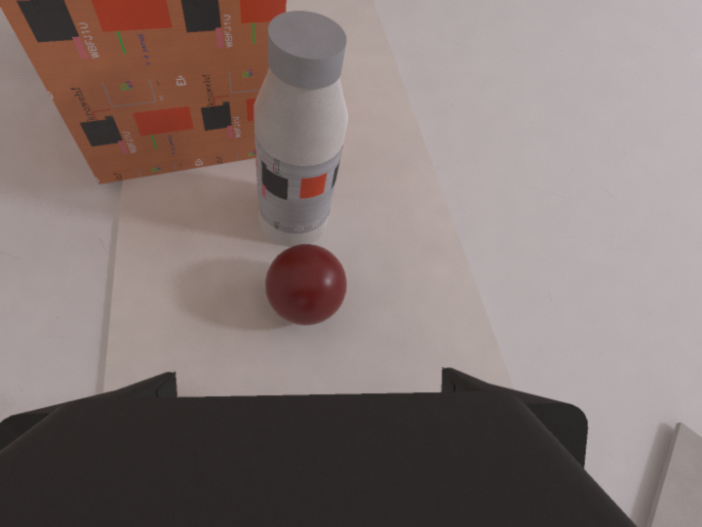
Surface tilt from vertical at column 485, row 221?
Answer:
90°
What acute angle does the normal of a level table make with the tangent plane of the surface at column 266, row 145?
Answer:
0°
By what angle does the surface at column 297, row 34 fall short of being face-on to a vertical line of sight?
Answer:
0°
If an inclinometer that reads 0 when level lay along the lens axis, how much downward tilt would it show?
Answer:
59°
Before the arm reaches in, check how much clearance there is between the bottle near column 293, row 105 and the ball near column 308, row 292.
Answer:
1.5 cm
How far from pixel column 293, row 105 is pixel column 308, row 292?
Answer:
8.3 cm
